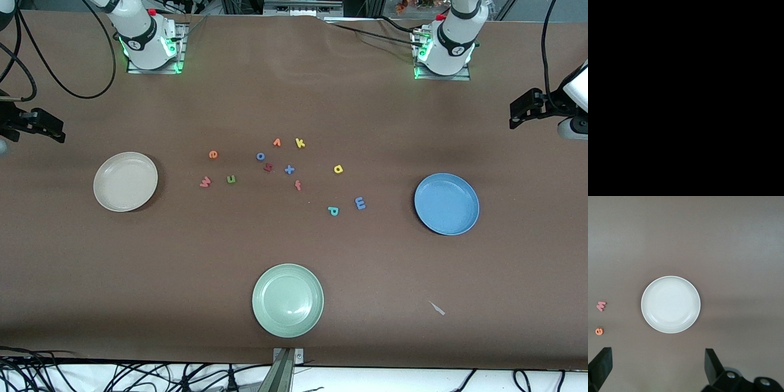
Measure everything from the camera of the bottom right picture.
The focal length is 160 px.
In gripper-forward terms, how far away is the beige plate at (670, 304) from the tips? Use m. Number only. -> 0.385
Would you say the beige plate at (670, 304) is left or right of the gripper? -> right
